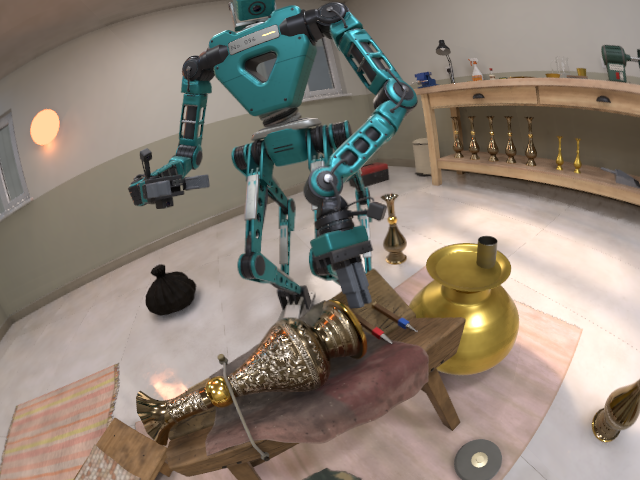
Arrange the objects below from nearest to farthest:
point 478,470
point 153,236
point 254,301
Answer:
point 478,470, point 254,301, point 153,236

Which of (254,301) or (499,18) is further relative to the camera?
(499,18)

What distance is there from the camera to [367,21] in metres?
2.52

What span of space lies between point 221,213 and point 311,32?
2273mm

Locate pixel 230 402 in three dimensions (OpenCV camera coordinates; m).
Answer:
(-0.119, 0.216, 0.298)

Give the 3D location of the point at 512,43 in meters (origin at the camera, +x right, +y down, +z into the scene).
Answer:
(1.630, -1.664, 1.414)

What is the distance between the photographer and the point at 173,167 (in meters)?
0.70

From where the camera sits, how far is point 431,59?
217.1 cm

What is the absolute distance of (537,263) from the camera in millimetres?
951

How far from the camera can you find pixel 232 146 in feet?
8.18

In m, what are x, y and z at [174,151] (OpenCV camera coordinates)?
(-1.384, -0.842, 2.199)

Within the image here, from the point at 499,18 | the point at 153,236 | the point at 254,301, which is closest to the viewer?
the point at 254,301

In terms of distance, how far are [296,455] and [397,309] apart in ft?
1.51

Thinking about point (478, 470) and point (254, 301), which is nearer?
point (478, 470)

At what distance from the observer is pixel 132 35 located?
1.59 meters

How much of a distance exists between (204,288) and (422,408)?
128.3 centimetres

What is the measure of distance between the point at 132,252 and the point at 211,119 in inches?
59.84

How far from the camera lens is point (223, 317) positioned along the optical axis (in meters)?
1.15

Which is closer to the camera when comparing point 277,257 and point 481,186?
point 277,257

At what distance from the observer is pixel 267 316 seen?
110.3cm

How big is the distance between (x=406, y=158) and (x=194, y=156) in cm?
285.1

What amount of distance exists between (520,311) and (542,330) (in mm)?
122

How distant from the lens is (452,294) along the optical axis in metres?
0.60
